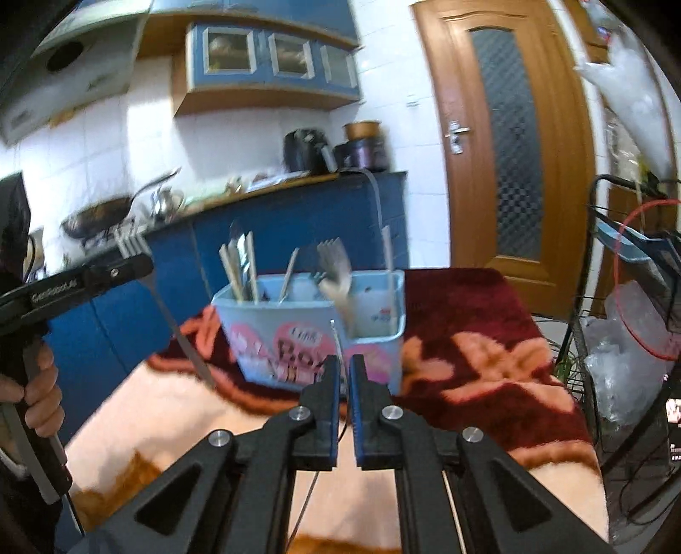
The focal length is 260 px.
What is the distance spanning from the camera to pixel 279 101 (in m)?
1.134

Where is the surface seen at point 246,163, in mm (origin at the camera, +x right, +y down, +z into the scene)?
(-518, -722, 1233)

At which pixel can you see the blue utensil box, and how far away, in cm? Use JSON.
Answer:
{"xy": [264, 337], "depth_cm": 24.3}

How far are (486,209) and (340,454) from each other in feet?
4.434

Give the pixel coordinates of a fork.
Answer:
(170, 319)

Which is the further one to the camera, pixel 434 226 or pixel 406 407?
pixel 434 226

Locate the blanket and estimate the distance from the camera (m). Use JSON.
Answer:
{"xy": [490, 384], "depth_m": 0.222}

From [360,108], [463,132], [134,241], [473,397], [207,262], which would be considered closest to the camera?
[134,241]

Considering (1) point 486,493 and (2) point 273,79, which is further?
(2) point 273,79

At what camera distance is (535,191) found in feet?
3.108

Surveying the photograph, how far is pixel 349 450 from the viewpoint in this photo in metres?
0.189

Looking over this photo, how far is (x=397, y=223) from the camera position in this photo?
4.946 feet

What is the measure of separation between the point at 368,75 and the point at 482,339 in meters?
1.741

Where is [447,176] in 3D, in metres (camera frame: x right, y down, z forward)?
(0.568, -0.640, 1.212)

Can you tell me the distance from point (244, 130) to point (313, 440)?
154.0 centimetres

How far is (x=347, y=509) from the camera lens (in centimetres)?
14.1

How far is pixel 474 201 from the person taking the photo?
117.2cm

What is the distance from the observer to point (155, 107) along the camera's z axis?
76.7 centimetres

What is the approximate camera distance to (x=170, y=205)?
0.927 meters

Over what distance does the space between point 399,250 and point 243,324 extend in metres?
1.440
